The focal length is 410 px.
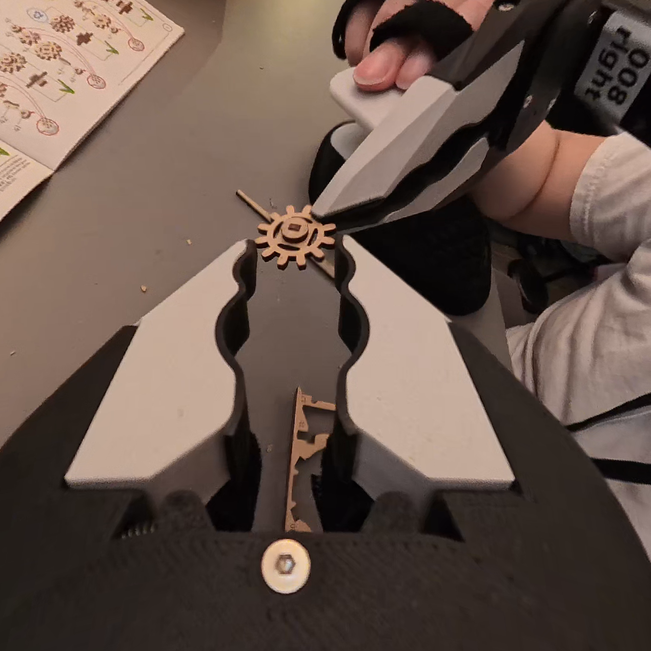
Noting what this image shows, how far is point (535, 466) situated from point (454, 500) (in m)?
0.015

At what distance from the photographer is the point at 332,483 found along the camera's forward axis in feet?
0.788

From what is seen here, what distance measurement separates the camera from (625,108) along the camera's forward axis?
190mm

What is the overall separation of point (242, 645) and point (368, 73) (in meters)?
0.177

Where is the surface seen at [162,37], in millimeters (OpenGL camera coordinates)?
(-112, 197, -252)

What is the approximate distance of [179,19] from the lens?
265 millimetres

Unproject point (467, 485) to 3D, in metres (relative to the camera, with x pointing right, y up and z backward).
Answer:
(0.021, -0.023, -0.068)

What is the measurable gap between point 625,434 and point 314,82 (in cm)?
37.3

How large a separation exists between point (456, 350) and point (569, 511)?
0.034 metres

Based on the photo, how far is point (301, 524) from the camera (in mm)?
223

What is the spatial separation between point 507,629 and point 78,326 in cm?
19.6

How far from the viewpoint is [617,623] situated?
55 mm

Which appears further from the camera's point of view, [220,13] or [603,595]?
[220,13]

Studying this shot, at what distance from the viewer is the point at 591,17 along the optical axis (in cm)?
17.4

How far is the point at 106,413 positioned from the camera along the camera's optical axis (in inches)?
2.90

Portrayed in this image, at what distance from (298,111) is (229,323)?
0.274 metres

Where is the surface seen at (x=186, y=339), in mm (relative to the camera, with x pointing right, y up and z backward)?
(-31, -2, -89)

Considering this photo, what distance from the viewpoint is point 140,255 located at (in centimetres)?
21.2

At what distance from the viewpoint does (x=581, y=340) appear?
15.24 inches
